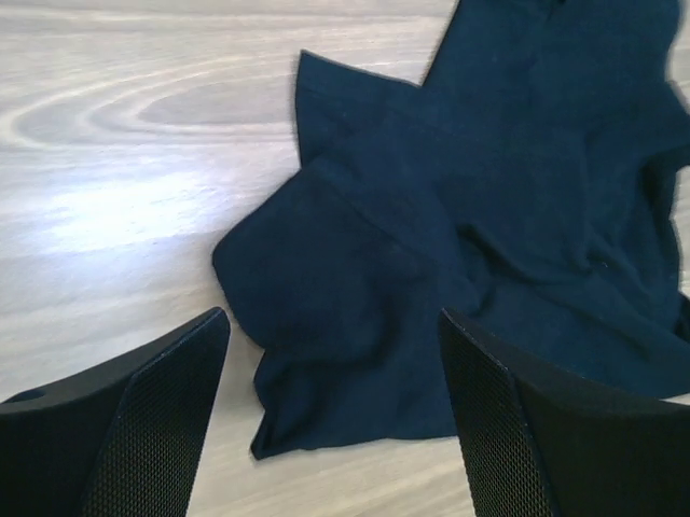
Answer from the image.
Compute the norm of the vector from the point at (377, 72) to the point at (185, 390).
1) 11 cm 2) 6 cm 3) 21 cm
Answer: 3
Is distance camera to the point at (253, 323) smaller than 50 cm?
1) No 2) Yes
Answer: 2
How far apart, point to point, are the point at (421, 81) and the point at (656, 253)?
1) 11 cm 2) 23 cm 3) 46 cm
Answer: 2
Estimate the camera's range to the point at (377, 72).
1) 42 cm 2) 25 cm
Answer: 2
Taking 20 cm as the threshold, is the point at (185, 390) beyond it from the camera?
1) No 2) Yes
Answer: 1
